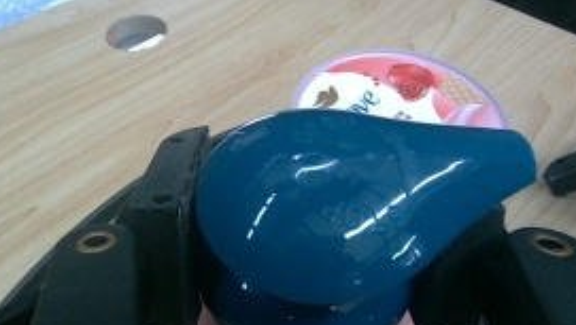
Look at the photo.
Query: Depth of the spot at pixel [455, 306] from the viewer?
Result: 8.2 centimeters from the camera.
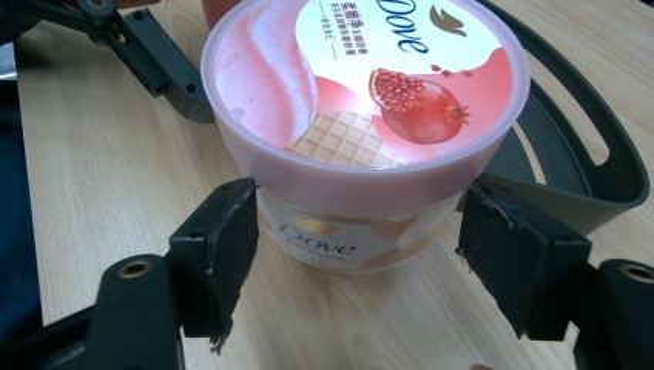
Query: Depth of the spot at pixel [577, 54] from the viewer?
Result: 31.1 centimeters from the camera.
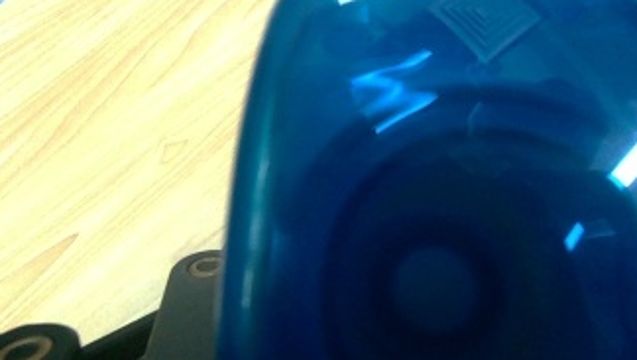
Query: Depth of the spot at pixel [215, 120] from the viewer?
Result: 27.8 centimeters from the camera.
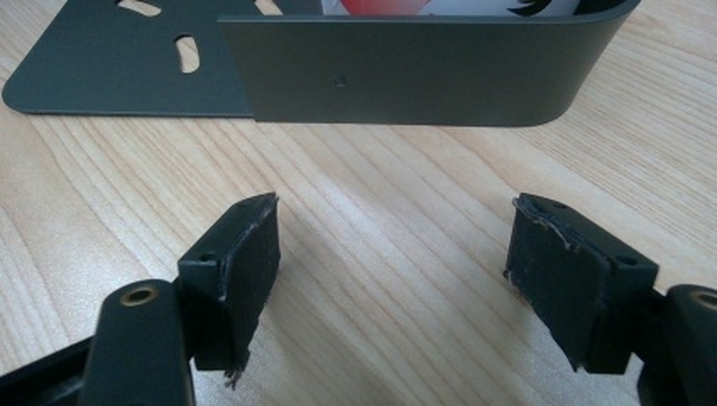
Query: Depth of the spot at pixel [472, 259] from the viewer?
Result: 10.6 centimeters from the camera.
